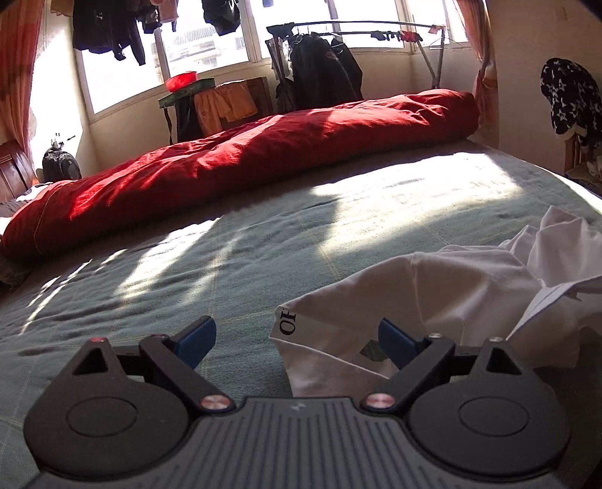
Out of the spot at (469, 439) and the spot at (376, 24), the one further from the camera is the spot at (376, 24).
The spot at (273, 85) has a depth from the camera of 1.88 m.
Seen from the camera, of the spot at (169, 362) and the spot at (389, 54) the further one is the spot at (389, 54).
The range from the camera to the spot at (438, 87) is 2.02 m.
The spot at (295, 184) is at a depth of 0.67 m.
